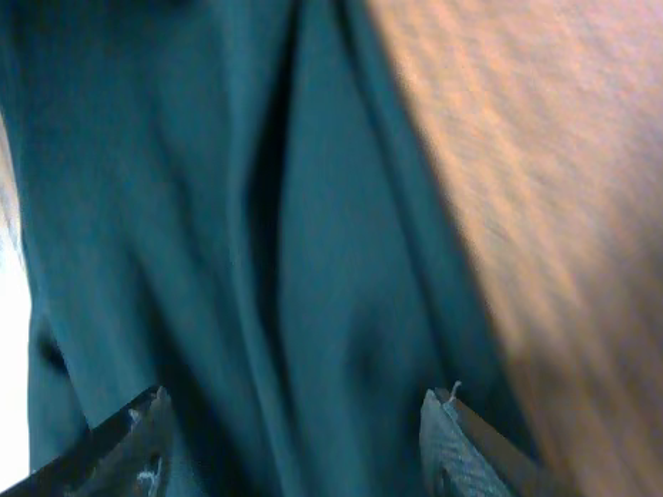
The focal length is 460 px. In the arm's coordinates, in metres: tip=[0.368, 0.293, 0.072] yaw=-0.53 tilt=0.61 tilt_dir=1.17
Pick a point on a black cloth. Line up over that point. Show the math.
Black cloth: at (250, 271)
Going straight down, the gripper lands at: (315, 388)
Error right in the image ~ -0.024 m
Error up in the image ~ 0.041 m
Image right, in the arm's axes = (cos(yaw), sin(yaw)) = (cos(-0.53), sin(-0.53)) = (0.863, -0.506)
Image up, in the arm's axes = (-sin(yaw), cos(yaw)) = (0.506, 0.863)
Move = error right * image right + error up * image up = -0.024 * (0.863, -0.506) + 0.041 * (0.506, 0.863) = (0.000, 0.048) m
New position = tip + move = (0.368, 0.293) + (0.000, 0.048) = (0.368, 0.341) m
Length of the move = sqrt(0.000**2 + 0.048**2) = 0.048 m
Lined up before moving (within 0.02 m)? 0.048 >= 0.02, so no
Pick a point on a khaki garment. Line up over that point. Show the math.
Khaki garment: at (582, 100)
Going straight down, the gripper lands at: (315, 388)
Error right in the image ~ 0.102 m
Error up in the image ~ 0.107 m
Image right, in the arm's axes = (cos(yaw), sin(yaw)) = (cos(-0.53), sin(-0.53)) = (0.863, -0.506)
Image up, in the arm's axes = (-sin(yaw), cos(yaw)) = (0.506, 0.863)
Move = error right * image right + error up * image up = 0.102 * (0.863, -0.506) + 0.107 * (0.506, 0.863) = (0.142, 0.041) m
New position = tip + move = (0.368, 0.293) + (0.142, 0.041) = (0.510, 0.334) m
Length of the move = sqrt(0.142**2 + 0.041**2) = 0.148 m
Lined up before moving (within 0.02 m)? 0.148 >= 0.02, so no
